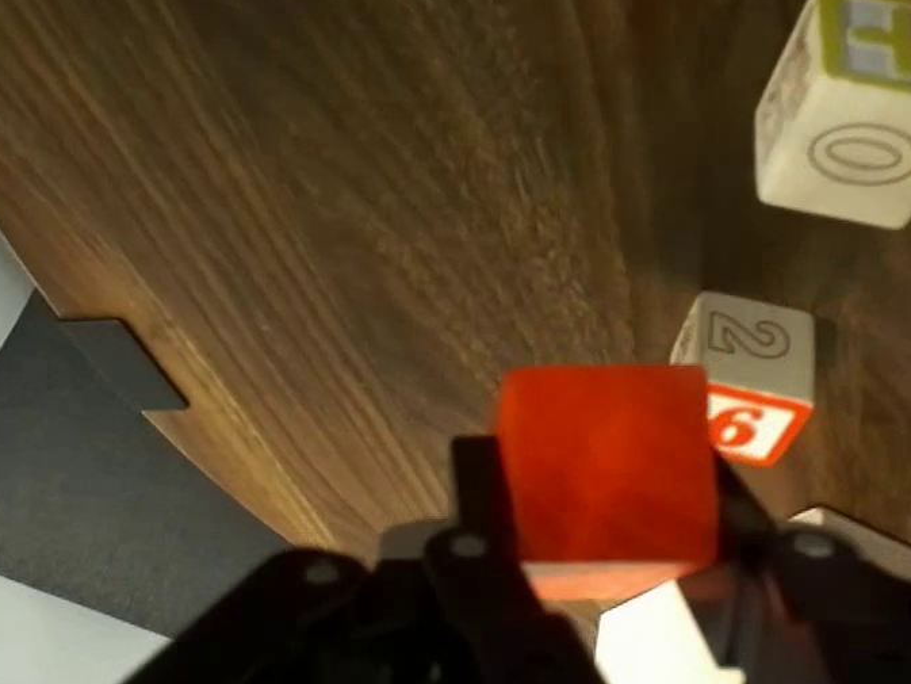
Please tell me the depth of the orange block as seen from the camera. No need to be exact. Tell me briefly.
Maybe 15 centimetres.

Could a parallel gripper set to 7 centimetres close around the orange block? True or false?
true

